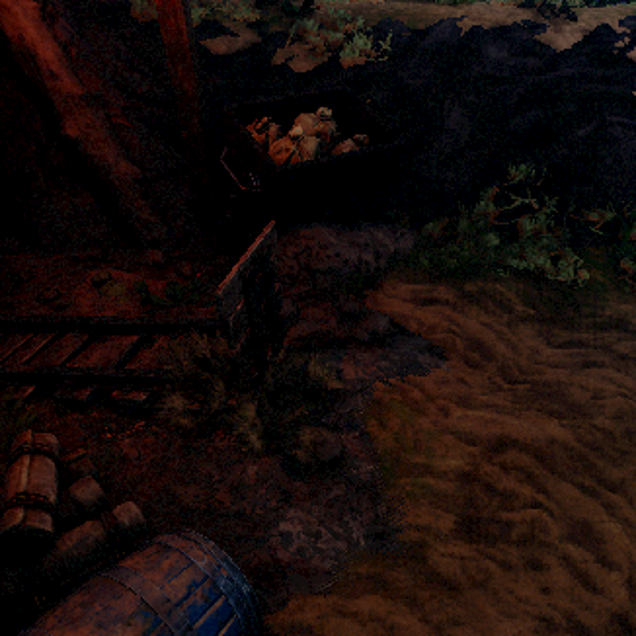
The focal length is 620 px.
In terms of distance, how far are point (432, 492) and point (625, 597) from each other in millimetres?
1050

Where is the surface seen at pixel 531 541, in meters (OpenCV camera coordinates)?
(1.14, 1.19, 3.36)

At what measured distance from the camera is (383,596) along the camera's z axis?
2.96 meters

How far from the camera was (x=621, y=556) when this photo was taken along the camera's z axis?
324cm

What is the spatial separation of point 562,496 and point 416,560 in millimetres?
1039

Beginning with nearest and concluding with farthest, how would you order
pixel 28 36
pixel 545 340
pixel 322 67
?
pixel 545 340 → pixel 28 36 → pixel 322 67

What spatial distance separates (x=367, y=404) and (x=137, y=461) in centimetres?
151

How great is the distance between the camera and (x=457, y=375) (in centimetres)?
473

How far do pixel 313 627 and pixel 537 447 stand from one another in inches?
74.5

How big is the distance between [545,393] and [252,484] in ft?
7.56

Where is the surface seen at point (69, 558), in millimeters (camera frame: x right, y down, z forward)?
(-1093, 1058, 2764)

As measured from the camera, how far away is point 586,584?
3.12 m

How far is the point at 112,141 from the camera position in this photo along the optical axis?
19.8 ft

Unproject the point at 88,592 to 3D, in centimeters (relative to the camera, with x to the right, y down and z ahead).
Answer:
(-84, 100, 230)

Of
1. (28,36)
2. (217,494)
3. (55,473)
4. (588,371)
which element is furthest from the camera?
(28,36)

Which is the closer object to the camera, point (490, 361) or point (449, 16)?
point (490, 361)

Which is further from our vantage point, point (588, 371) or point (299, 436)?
point (588, 371)

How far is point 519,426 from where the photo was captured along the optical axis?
4.05 m

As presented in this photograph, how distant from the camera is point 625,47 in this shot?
26.1 ft

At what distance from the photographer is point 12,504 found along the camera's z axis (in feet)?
9.01

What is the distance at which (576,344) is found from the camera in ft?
17.0

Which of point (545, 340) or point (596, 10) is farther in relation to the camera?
point (596, 10)

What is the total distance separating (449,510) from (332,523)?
0.69 meters
